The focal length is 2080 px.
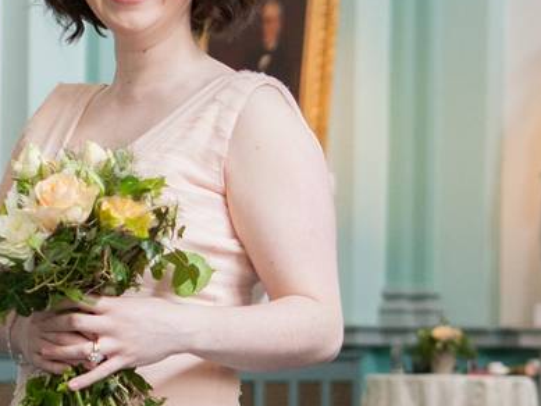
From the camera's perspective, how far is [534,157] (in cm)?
1262

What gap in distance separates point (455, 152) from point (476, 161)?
161 mm

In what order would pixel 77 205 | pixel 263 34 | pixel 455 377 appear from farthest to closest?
pixel 263 34 → pixel 455 377 → pixel 77 205

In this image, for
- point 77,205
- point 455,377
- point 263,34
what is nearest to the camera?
point 77,205

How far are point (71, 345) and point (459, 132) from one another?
34.8 feet

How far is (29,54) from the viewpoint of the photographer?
10276 millimetres

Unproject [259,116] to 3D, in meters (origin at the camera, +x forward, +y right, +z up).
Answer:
(2.51, -0.01, 0.10)

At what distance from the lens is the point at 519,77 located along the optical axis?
1274cm

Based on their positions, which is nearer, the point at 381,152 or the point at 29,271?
the point at 29,271

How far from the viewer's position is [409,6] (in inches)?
505

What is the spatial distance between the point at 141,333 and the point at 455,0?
1069cm

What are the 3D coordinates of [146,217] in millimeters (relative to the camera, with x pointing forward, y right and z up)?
(2273, -135, -16)

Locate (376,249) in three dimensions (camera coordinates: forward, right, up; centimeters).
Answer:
(1269, 64, -28)

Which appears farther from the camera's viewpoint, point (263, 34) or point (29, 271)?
point (263, 34)

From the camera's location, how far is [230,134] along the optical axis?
250 centimetres

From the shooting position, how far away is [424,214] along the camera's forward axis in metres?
12.8

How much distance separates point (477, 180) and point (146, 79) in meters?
10.2

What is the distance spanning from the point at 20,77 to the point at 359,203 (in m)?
2.99

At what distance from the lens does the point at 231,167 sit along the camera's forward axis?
2499 mm

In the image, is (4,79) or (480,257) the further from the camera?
(480,257)

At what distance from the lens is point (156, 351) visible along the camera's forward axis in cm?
227

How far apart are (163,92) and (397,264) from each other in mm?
10216

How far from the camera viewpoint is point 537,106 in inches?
497
